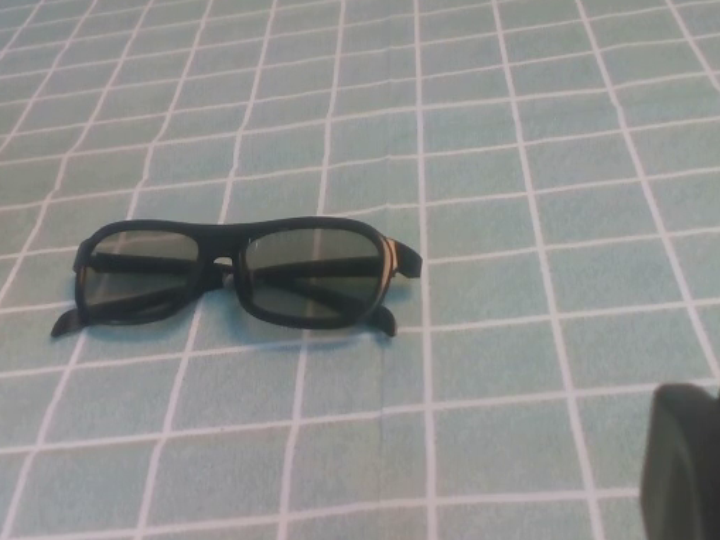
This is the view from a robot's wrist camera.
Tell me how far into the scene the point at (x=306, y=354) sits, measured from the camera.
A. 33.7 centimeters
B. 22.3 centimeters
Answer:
A.
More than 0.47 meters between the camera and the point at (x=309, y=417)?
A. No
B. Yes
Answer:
A.
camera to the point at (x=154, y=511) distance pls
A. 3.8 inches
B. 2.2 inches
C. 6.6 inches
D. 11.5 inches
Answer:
D.
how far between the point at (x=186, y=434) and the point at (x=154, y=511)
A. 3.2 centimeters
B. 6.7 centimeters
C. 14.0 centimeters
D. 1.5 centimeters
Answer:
A.
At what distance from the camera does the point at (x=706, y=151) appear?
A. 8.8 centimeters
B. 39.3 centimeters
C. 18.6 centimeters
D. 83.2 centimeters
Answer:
B.
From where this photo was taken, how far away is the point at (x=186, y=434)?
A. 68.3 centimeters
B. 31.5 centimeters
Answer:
B.
